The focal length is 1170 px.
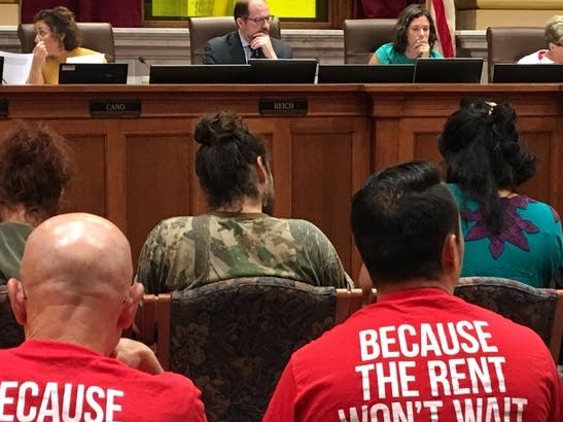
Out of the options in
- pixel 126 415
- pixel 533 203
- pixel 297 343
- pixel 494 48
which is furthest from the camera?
pixel 494 48

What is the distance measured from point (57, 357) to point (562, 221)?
137 inches

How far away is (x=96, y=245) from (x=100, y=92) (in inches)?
117

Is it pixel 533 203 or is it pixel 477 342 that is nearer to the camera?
pixel 477 342

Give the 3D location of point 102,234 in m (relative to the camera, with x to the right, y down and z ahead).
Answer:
(-0.27, 0.03, 1.74)

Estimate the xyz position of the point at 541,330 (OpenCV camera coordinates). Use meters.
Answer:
(0.58, 0.27, 2.60)

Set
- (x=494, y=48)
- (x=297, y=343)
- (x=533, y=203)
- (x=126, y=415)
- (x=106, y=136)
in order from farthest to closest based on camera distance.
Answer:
(x=494, y=48)
(x=106, y=136)
(x=533, y=203)
(x=297, y=343)
(x=126, y=415)

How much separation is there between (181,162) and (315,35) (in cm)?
358

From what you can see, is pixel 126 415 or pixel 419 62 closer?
pixel 126 415

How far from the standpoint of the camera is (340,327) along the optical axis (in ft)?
5.97

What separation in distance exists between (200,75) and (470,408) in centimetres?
324

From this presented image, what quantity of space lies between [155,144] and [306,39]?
3.59 meters

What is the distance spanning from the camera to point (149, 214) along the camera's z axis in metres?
4.62

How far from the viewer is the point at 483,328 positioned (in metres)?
1.80

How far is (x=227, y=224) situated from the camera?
2.91 m

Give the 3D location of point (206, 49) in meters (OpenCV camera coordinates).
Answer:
(-0.42, -0.89, 6.47)

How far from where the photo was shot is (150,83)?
4.75 m

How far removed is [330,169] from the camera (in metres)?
4.78

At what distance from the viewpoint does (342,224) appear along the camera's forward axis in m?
4.76

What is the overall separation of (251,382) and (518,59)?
469 centimetres

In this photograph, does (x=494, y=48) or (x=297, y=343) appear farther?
(x=494, y=48)

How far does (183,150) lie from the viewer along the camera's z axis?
4685 millimetres

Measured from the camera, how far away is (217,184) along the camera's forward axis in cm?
306
